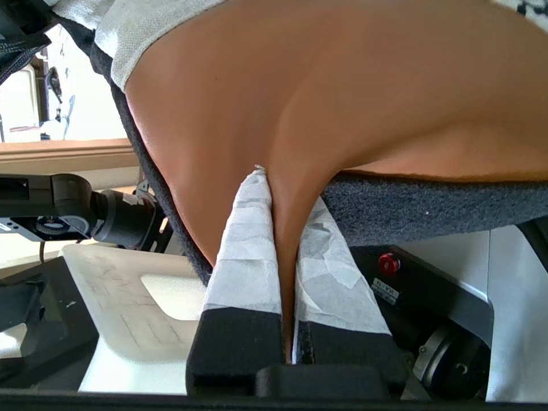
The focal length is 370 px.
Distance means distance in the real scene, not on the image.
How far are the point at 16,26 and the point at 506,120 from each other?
1.198 feet

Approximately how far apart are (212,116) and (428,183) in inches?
3.89

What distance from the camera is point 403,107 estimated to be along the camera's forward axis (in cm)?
15.0

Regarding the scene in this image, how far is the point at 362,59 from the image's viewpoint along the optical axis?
0.151 meters

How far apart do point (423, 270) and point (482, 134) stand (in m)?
0.342

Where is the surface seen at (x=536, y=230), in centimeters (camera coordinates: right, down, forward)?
(25.1, 2.4, 37.8)

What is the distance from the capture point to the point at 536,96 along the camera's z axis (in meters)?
0.164

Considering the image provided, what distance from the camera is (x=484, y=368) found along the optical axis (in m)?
0.445

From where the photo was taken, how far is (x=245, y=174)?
6.42 inches

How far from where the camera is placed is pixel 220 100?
0.171m

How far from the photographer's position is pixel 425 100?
0.152m

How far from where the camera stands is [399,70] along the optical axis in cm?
15.2

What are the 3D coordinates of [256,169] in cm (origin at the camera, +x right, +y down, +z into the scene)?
(-0.8, -1.5, 15.9)

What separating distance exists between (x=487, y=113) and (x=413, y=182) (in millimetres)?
42

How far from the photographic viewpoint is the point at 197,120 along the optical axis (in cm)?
17.2

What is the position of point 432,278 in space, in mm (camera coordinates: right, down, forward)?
(190, 88, 465)

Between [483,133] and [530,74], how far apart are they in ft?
0.105

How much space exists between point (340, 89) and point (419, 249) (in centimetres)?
37.8
